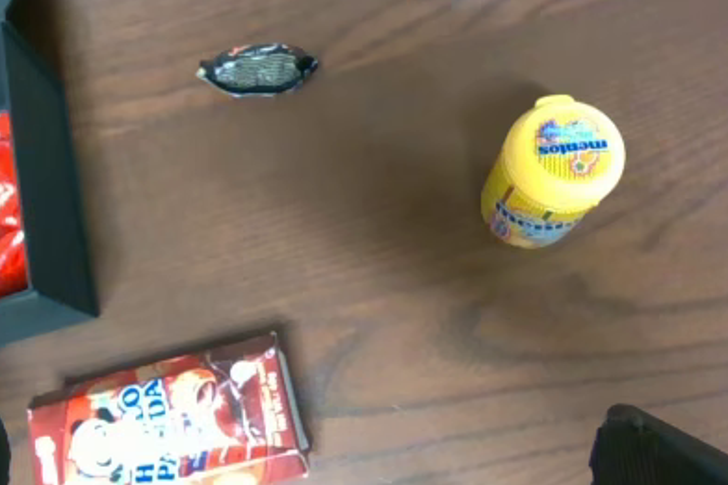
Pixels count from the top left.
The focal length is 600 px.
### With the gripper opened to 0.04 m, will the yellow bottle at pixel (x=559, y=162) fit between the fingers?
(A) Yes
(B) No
B

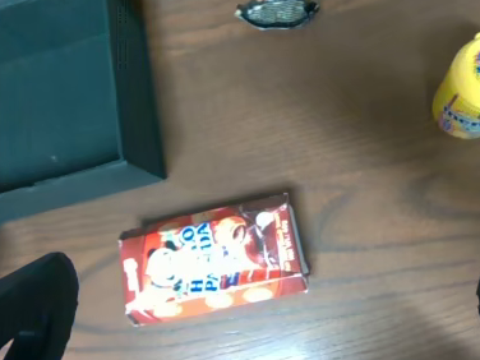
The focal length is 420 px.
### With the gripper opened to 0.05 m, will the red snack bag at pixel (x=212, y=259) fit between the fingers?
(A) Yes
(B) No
B

